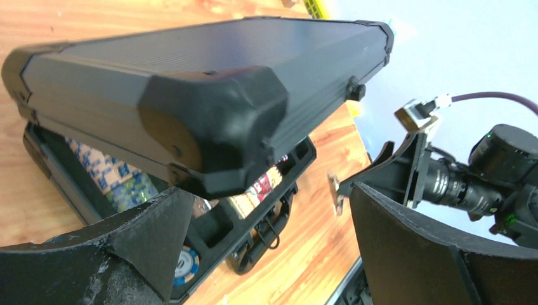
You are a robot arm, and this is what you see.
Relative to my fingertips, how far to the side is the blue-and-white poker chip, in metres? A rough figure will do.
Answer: 0.08 metres left
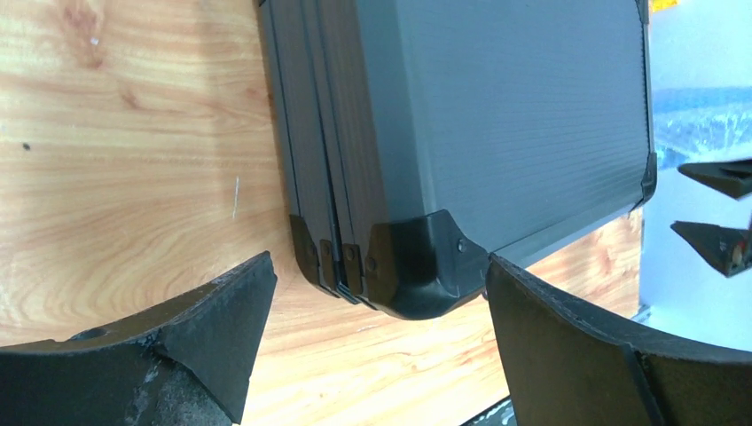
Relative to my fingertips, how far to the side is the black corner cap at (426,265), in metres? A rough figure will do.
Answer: 0.02 metres right
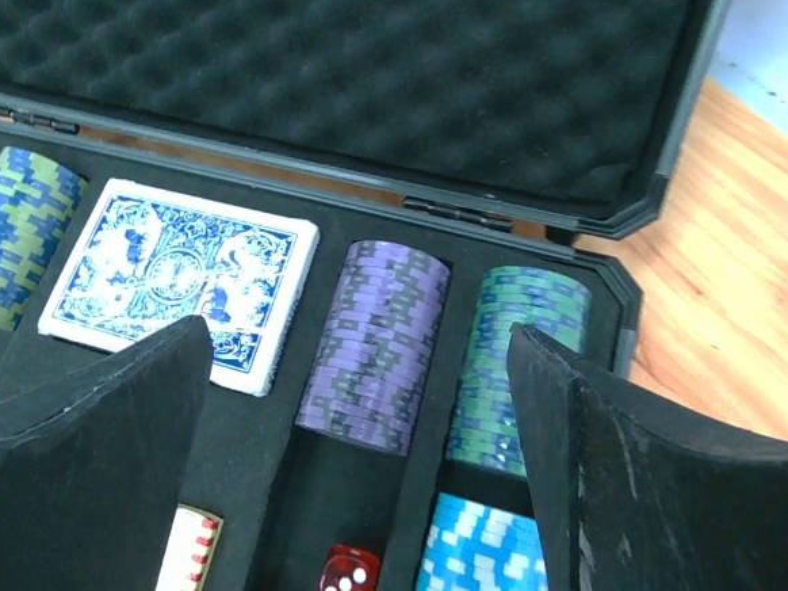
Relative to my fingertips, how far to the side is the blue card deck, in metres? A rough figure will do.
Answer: 0.07 metres left
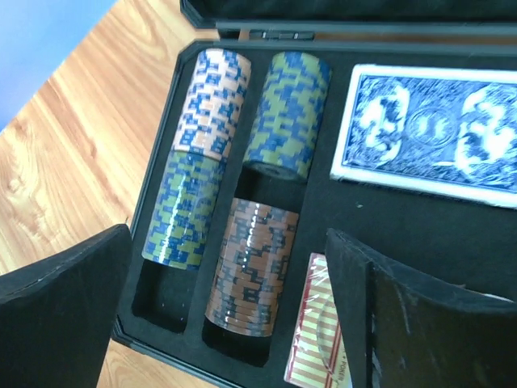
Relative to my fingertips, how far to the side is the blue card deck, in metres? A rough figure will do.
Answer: 0.11 metres right
